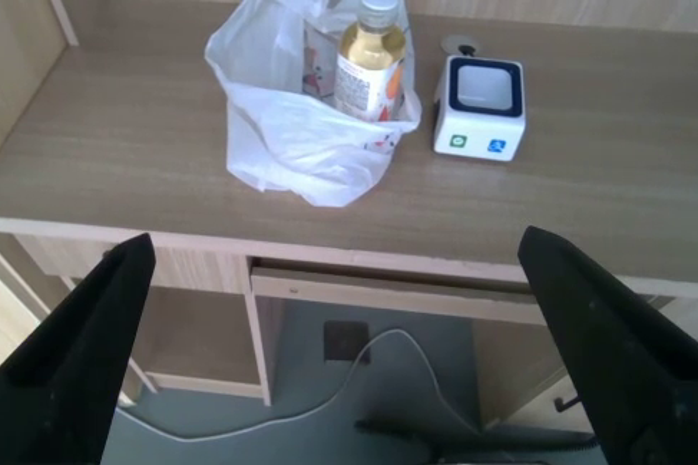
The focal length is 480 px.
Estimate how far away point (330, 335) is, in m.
1.186
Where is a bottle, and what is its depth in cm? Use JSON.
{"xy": [371, 45], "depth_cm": 45.9}
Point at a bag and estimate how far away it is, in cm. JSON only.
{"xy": [306, 149], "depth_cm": 48.0}
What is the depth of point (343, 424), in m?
1.070
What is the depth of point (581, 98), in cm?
63.4
